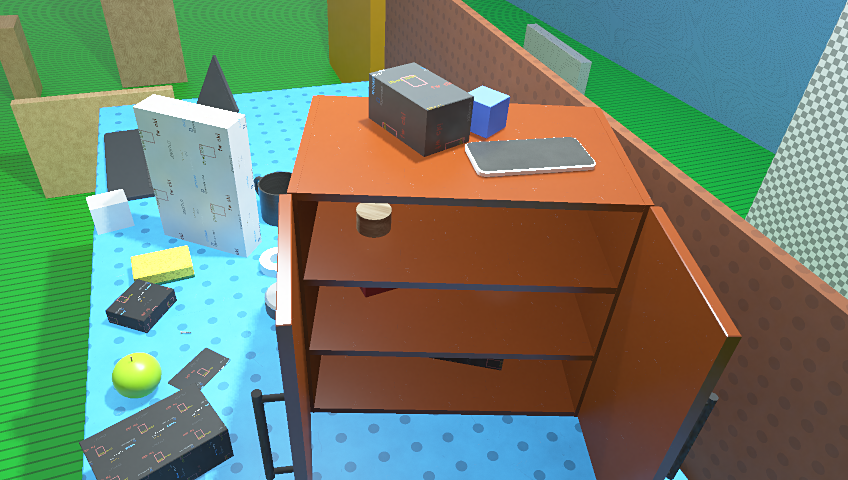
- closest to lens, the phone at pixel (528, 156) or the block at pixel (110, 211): the phone
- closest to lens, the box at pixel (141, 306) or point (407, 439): point (407, 439)
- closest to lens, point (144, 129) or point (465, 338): point (465, 338)
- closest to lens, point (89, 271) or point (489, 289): point (489, 289)
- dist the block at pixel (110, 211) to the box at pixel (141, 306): 28.3 centimetres
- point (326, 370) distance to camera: 99.3 centimetres
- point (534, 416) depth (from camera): 96.0 centimetres
